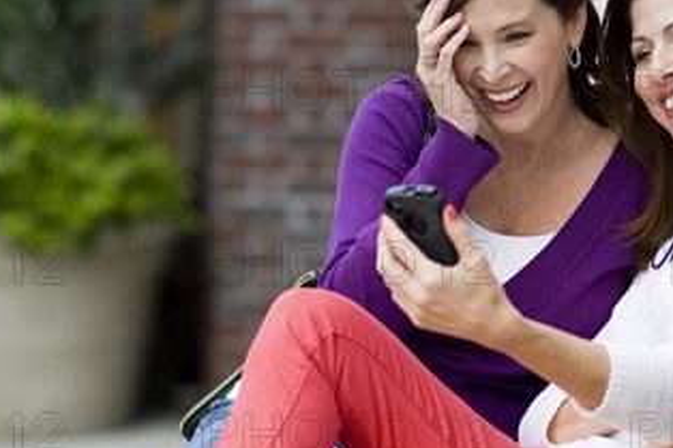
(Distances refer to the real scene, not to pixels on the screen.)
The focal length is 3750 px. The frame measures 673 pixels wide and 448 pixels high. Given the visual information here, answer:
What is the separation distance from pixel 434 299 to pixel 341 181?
4.87 ft

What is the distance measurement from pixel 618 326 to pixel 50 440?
7339 mm

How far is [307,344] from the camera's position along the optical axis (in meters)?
5.51

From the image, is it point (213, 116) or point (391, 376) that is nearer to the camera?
point (391, 376)

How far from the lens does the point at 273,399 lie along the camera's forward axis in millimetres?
5435

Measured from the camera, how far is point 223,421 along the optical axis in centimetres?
648

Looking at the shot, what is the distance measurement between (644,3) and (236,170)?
22.7 ft

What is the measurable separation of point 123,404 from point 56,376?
489 mm

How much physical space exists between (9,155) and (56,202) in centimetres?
27

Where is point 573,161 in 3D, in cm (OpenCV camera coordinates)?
(41, -11, 653)

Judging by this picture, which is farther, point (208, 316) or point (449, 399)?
point (208, 316)

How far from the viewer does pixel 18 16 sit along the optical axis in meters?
13.7

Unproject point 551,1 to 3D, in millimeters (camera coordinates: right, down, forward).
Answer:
(361, -374, 6285)

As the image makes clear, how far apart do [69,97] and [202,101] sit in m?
0.62

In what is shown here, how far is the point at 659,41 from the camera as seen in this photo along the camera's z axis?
577 centimetres

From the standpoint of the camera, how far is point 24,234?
1245 cm

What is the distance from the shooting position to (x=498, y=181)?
661 centimetres

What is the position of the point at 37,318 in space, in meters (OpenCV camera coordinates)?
(-1.02, 0.32, 12.84)

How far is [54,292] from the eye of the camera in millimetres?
12826

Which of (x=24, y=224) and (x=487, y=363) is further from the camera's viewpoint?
(x=24, y=224)

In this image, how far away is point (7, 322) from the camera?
42.1 feet
